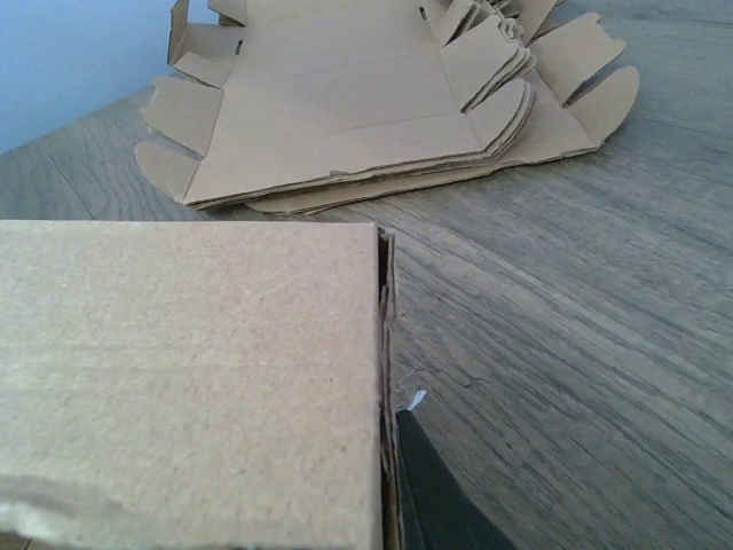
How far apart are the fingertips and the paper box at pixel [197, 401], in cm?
4.4
